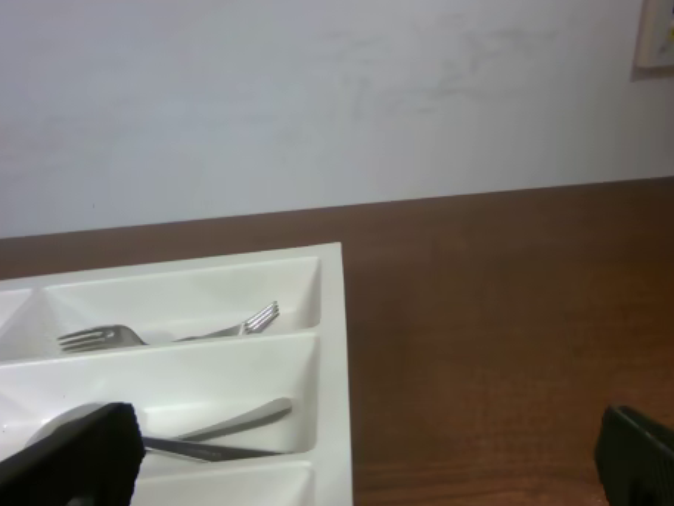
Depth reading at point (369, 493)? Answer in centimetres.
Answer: 26
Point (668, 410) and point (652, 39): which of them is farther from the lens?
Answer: point (652, 39)
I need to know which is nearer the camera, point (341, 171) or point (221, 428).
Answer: point (221, 428)
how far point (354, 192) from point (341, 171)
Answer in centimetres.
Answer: 3
